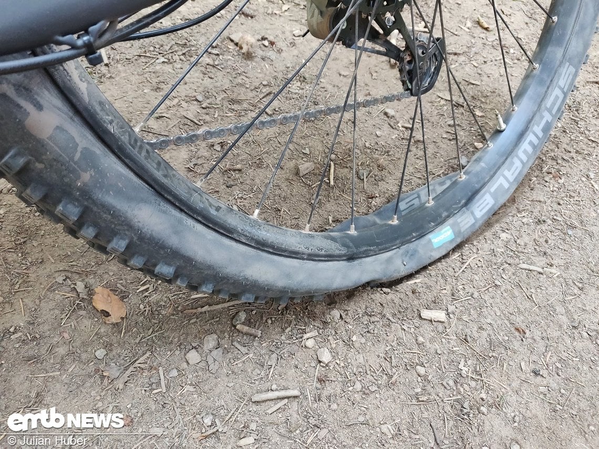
Input: Do you think the spoke at column 354, row 119 or the twig at column 213, row 307 is bigger in real life?
Output: That would be the spoke.
Input: Can you estimate how wide the wood stick at column 275, row 395 actually is, in centimetres?
Output: I'd put it at 0.9 centimetres.
Input: How far into the scene is the wood stick at column 275, row 395, counting from the camera, in centimetres?
Output: 79.4 centimetres or so.
Input: Report the point-to-point distance between the wood stick at column 275, row 395 and the bicycle chain at column 269, row 121. Give it in centimetres.
Output: Estimated: 34.1 centimetres.
Input: For this image, determine the depth of the twig at column 213, row 307. Give it in centimetres.
Output: Close to 85.4 centimetres.
